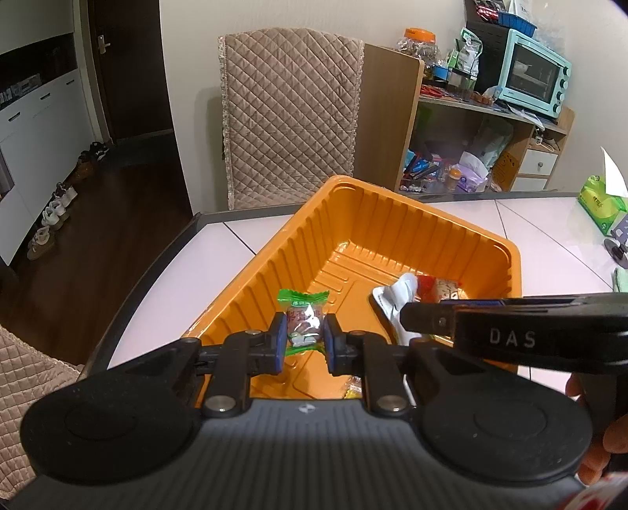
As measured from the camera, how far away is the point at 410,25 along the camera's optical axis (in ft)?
2.726

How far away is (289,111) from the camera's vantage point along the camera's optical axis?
826mm

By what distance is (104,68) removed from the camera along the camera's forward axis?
177.9 cm

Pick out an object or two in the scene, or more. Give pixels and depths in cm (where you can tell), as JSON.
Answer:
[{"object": "green tissue box", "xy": [601, 206]}, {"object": "orange ribbed tray", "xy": [393, 220], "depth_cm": 29.2}, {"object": "quilted chair", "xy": [291, 114], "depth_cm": 83.2}, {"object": "green-ended candy", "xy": [302, 318], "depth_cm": 14.9}, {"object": "teal oven", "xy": [534, 75]}, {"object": "white table", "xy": [550, 220], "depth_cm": 39.8}]

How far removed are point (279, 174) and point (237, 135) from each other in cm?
20.0

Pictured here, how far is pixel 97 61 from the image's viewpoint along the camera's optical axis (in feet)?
5.588

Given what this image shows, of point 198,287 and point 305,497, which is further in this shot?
point 198,287

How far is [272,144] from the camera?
34.87 inches

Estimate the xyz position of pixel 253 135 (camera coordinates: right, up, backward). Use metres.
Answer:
(-0.164, 0.347, -0.853)

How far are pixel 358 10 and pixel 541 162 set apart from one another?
97.7cm

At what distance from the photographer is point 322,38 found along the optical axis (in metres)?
0.698

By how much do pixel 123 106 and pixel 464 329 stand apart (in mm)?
2958

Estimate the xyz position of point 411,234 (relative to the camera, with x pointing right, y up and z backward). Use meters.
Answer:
(0.108, 0.013, -0.288)

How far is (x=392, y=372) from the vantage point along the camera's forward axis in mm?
73

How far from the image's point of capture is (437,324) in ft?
0.425

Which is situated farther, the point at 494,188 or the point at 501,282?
the point at 494,188

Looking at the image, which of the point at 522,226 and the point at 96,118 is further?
the point at 96,118

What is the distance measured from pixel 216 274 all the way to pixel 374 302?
0.529ft
